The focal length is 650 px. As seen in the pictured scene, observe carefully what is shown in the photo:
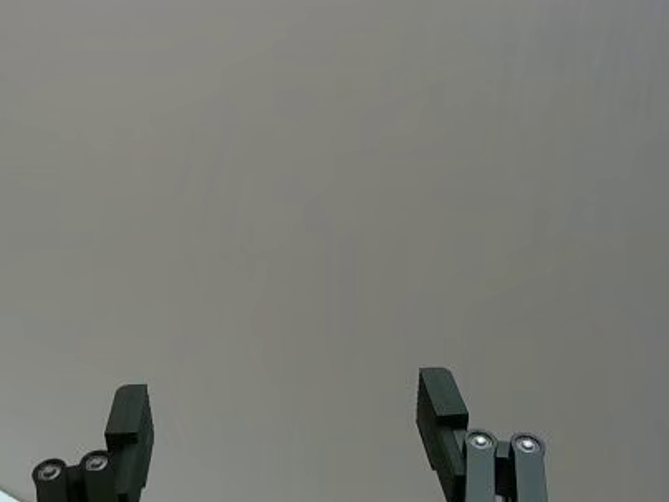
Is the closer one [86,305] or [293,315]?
[293,315]

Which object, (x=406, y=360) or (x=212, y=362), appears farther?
(x=212, y=362)

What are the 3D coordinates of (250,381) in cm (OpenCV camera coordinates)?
(-4.5, 7.0, 35.4)

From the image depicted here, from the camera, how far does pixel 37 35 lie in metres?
0.400

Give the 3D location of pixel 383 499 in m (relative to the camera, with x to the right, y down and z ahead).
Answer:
(0.023, 0.120, 0.327)

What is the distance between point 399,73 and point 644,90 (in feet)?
0.339

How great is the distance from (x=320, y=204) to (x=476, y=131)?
8.4 centimetres

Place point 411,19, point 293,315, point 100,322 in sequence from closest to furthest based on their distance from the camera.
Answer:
point 411,19 < point 293,315 < point 100,322

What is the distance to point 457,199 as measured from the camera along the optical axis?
0.994ft

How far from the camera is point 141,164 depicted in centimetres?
37.5

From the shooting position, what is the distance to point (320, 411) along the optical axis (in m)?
0.338

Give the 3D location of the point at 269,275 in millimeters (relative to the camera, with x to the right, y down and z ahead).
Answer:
(-35, 13, 345)

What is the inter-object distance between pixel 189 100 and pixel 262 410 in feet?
0.575

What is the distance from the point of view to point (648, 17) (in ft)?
0.876

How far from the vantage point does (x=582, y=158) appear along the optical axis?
0.922ft

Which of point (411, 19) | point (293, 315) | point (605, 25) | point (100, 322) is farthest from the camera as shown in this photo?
point (100, 322)

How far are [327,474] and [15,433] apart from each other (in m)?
0.228

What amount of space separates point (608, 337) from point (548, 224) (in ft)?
0.169

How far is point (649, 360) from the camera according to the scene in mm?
276

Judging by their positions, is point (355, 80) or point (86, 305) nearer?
point (355, 80)

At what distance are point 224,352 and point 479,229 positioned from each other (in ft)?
0.503

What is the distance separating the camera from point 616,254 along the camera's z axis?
278 mm

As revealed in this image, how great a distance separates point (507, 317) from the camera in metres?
0.298
